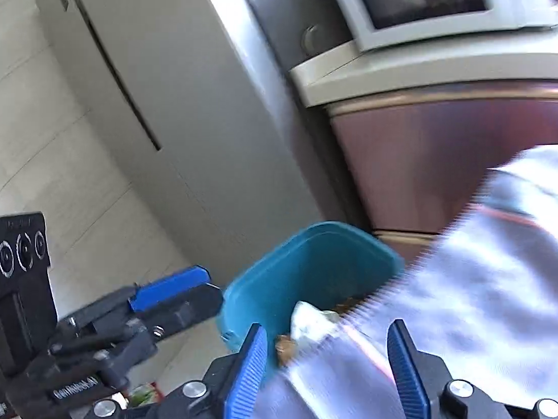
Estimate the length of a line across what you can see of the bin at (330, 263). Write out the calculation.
True size ≈ 20.8 cm
Edges: (226, 344), (370, 236)
Apparent size = √((370 − 226)² + (344 − 236)²) = 180 px
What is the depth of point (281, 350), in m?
0.408
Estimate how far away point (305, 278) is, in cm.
45.5
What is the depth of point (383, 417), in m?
0.159
